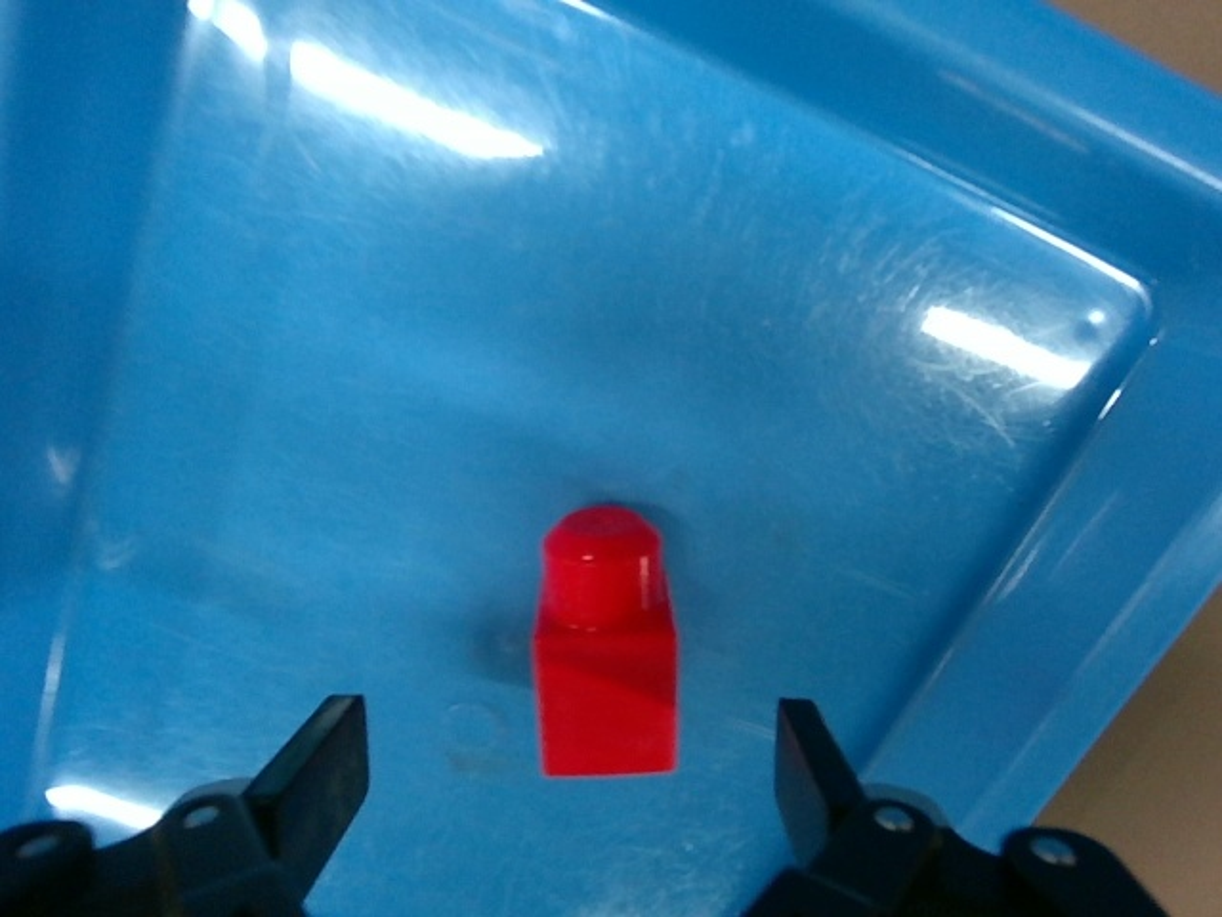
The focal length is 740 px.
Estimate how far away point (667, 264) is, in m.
0.160
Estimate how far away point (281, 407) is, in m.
0.167
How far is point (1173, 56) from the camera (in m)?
0.149
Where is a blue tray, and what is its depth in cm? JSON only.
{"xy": [344, 344], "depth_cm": 16.3}
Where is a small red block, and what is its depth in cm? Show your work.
Position in the image: (606, 650)
Opposite edges: (605, 505), (605, 776)
Apparent size = 776 - 505 = 271 px
Real size ~ 6.0 cm
Distance from the camera = focal length * real size / apparent size = 740 * 6.0 / 271 = 16.4 cm
